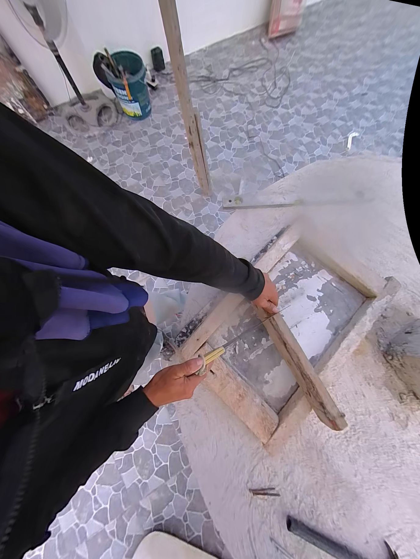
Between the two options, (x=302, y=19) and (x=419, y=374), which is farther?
(x=302, y=19)

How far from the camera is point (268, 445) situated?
48.7 cm

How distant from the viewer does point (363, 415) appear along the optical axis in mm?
557

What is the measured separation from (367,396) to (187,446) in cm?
57.2

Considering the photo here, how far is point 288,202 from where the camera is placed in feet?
2.339

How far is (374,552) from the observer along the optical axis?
490 millimetres

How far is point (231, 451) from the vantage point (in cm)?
53.5

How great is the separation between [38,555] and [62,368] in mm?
1865

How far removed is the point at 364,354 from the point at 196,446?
60.1 cm

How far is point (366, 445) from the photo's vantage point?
54.3 centimetres

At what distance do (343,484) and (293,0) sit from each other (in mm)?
2953

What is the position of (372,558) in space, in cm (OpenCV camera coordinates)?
(43.0, 74.0, 48.5)

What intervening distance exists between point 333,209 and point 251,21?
87.53 inches

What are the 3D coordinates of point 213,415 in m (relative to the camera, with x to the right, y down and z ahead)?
(0.011, 0.414, 0.557)

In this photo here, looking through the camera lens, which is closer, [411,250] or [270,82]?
[411,250]

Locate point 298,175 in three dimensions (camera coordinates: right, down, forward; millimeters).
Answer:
(358, -421, 737)

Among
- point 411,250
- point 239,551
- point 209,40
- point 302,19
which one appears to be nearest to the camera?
point 239,551

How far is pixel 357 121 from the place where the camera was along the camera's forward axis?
1.672 meters

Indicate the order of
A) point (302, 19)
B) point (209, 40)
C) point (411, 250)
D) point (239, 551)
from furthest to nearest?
point (302, 19), point (209, 40), point (411, 250), point (239, 551)

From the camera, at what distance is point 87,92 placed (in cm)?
167.3

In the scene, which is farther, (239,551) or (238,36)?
(238,36)

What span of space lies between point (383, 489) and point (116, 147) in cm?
256.8

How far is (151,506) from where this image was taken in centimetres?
107.7
